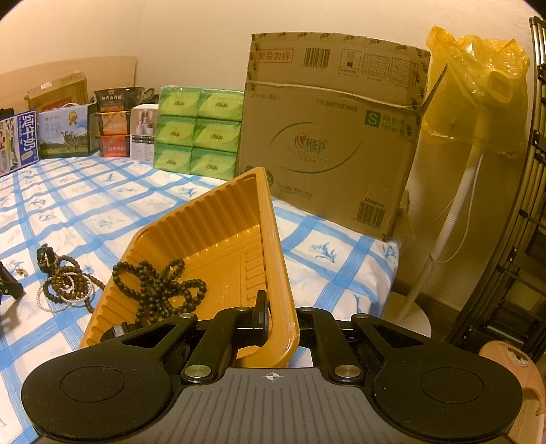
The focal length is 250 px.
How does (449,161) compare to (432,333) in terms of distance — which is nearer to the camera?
(449,161)

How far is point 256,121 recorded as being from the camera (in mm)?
564

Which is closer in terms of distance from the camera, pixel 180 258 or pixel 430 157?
pixel 180 258

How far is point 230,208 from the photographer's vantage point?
32.8cm

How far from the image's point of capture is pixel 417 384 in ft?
0.151

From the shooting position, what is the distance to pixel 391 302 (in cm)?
98.0

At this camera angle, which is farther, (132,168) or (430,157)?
(430,157)

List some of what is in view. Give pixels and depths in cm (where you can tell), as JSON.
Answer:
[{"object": "orange tray", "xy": [218, 221], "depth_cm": 33.5}, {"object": "dark bead strand", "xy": [160, 287]}]

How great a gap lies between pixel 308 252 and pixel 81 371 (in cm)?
40.6

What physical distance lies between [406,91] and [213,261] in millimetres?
429

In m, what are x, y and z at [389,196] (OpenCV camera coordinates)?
(0.230, -0.077, 0.463)

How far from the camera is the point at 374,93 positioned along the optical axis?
39.1 centimetres

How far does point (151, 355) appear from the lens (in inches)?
2.29

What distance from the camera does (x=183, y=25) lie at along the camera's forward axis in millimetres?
1145

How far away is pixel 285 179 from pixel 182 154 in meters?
0.318

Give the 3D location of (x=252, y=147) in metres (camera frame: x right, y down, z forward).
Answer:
(-0.049, -0.215, 0.599)

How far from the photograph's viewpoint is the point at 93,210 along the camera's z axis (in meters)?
0.449

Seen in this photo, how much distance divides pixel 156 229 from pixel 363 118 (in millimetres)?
409
